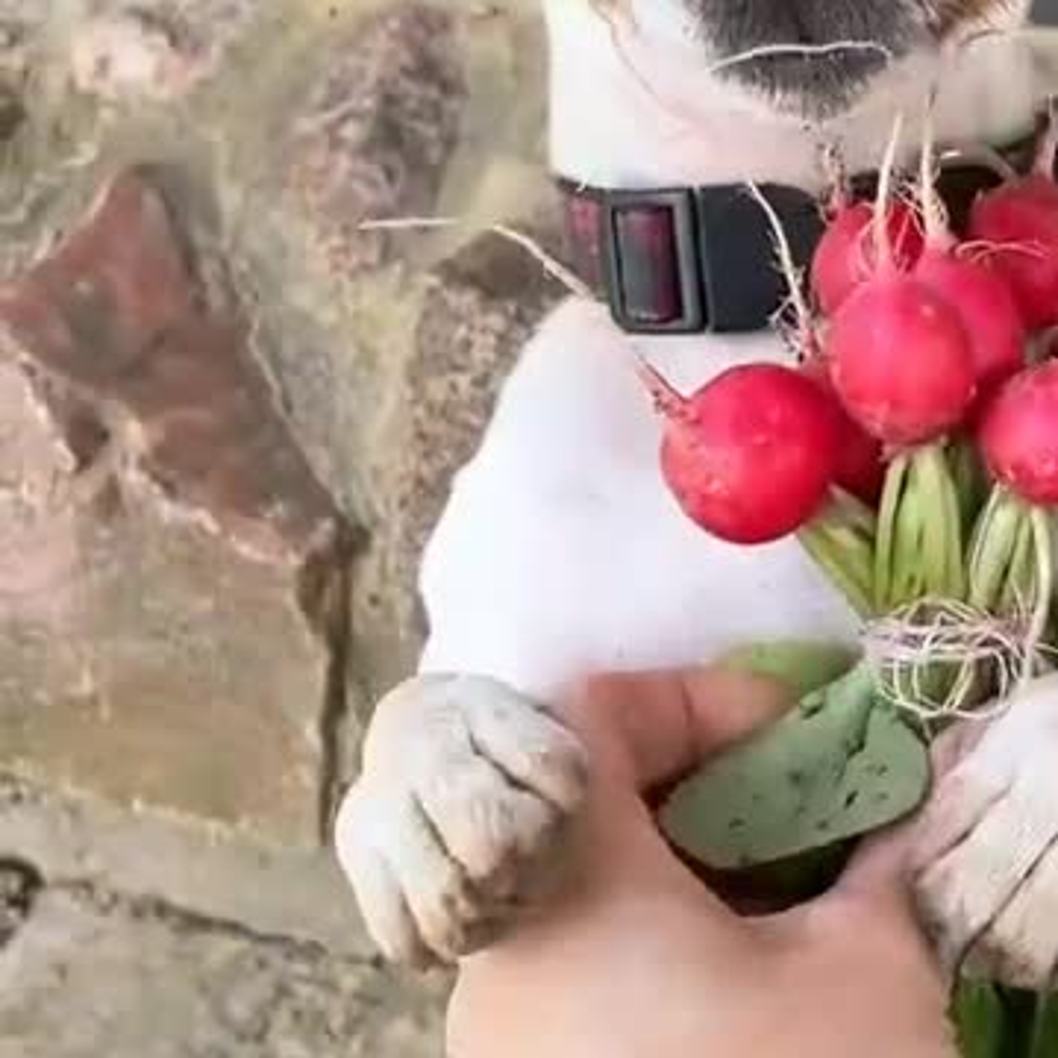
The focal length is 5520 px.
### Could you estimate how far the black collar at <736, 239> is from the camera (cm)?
The black collar at <736, 239> sits about 121.2cm away.

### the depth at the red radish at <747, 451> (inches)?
Roughly 43.6in from the viewpoint.

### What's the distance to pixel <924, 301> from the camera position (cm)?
Pixel <924, 301> sits about 109.7cm away.

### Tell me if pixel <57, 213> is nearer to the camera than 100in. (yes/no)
Yes.

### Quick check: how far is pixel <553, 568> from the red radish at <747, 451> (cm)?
Best guess: 12.7cm.

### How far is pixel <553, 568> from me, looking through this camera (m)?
The camera is 1.222m from pixel <553, 568>.

